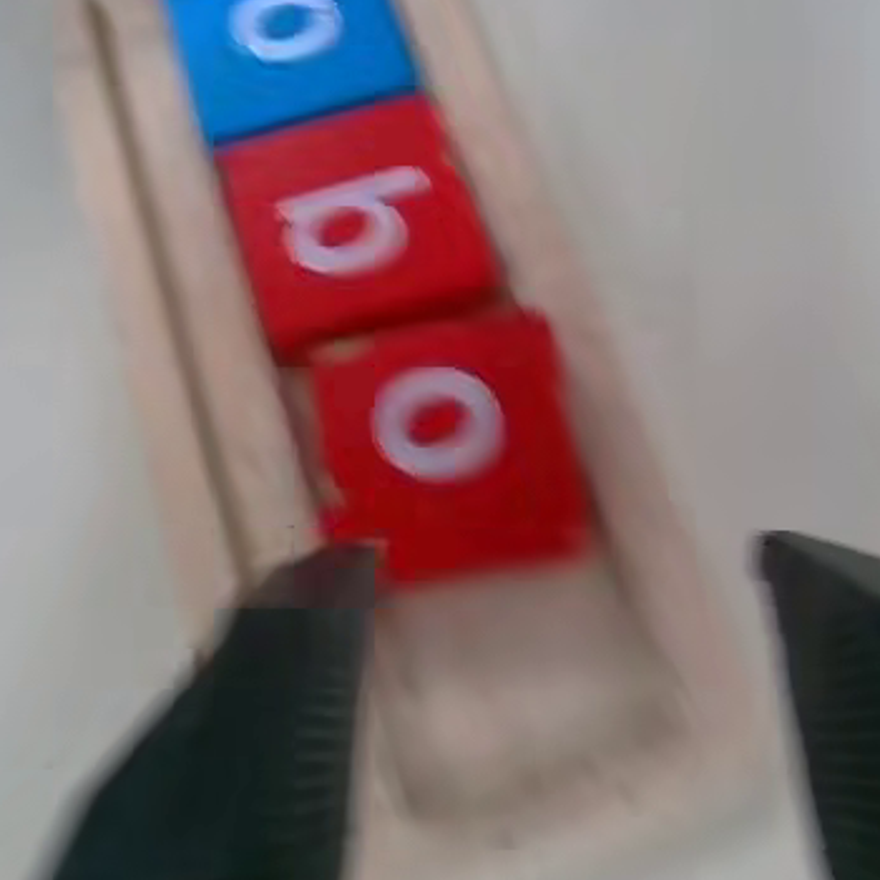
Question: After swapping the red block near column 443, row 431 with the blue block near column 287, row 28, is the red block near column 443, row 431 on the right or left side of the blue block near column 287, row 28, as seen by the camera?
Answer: left

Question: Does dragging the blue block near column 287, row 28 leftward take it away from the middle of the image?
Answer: yes

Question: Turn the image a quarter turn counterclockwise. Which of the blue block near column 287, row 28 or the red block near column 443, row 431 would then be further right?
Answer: the red block

